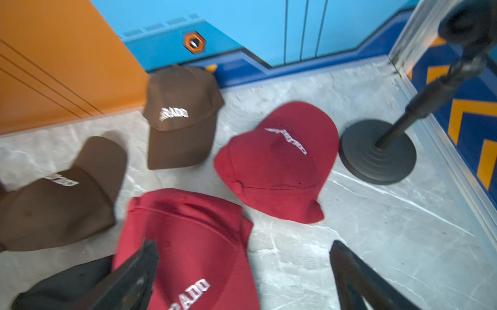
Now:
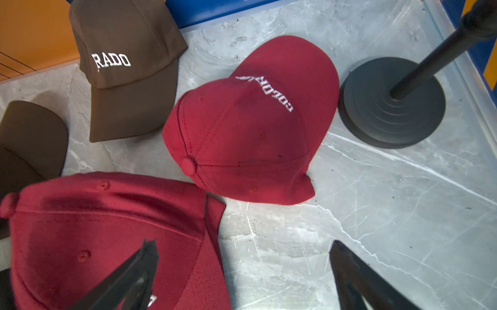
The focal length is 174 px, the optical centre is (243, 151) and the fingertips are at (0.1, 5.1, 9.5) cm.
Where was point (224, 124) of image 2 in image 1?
[263, 161]
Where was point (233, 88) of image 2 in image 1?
[267, 137]
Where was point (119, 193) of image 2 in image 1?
[190, 204]
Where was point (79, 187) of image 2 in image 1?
[169, 196]
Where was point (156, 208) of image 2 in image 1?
[211, 218]
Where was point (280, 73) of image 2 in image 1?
[296, 127]
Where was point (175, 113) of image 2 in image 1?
[226, 151]
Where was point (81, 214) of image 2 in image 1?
[168, 216]
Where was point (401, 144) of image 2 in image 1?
[387, 181]
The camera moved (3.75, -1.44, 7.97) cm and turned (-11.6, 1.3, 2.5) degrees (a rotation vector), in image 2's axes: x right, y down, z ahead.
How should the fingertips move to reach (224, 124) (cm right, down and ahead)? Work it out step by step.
In image 1: (263, 161)
Lens distortion: small
With the camera's turn undone = (263, 161) rotated by (11.6, -1.3, -2.5) degrees = (259, 125)
Disparity in x = 259 - 224 = 35 px
Pixels from centre = 259 - 243 = 16 px
Depth = (focal length · move right - pixels from centre · move ahead) / disparity = (174 · 3.75 - 16 · 7.97) / 35 = (652.5 - 127.52) / 35 = 524.98 / 35 = 15.0 cm
Right of the camera ≈ -1.6 cm
Down from the camera ≈ -2.1 cm
Offset = (right, down, depth) - fingertips = (-1.6, -2.1, 15.0) - (0.1, 5.1, 9.5) = (-1.7, -7.2, 5.5) cm
Would the fingertips close on that exact spot? no
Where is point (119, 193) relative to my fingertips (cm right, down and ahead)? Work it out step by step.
In image 1: (190, 204)
Lens distortion: small
With the camera's turn undone = (190, 204) rotated by (11.6, -1.3, -2.5) degrees = (189, 170)
Disparity in x = 189 - 119 = 70 px
Pixels from centre = 189 - 243 = -54 px
Depth = (focal length · move right - pixels from centre · move ahead) / disparity = (174 · 3.75 - (-54) · 7.97) / 70 = (652.5 - (-430.38)) / 70 = 1082.88 / 70 = 15.5 cm
Right of the camera ≈ -11.0 cm
Down from the camera ≈ 3.5 cm
Offset = (right, down, depth) - fingertips = (-11.0, 3.5, 15.5) - (0.1, 5.1, 9.5) = (-11.1, -1.6, 6.0) cm
Would the fingertips close on that exact spot? no
